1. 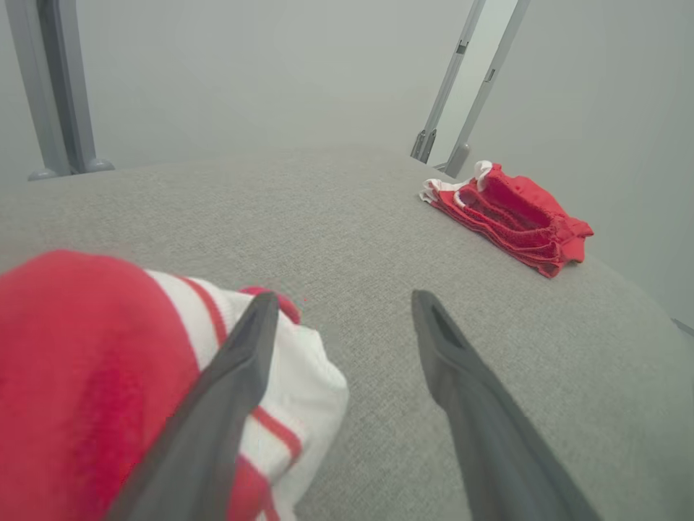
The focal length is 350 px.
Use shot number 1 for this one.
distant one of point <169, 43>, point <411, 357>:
point <169, 43>
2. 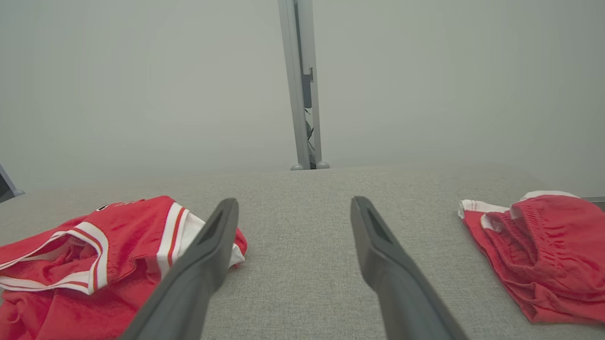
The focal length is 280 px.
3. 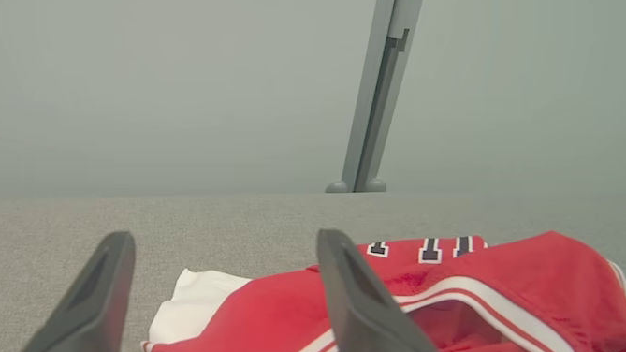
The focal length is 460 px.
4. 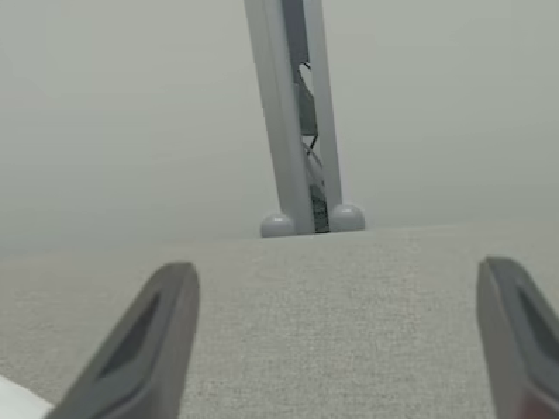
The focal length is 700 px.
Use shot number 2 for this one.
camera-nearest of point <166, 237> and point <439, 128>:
point <166, 237>
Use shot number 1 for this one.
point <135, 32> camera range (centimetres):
48.9
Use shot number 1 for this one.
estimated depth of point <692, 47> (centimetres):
65.2
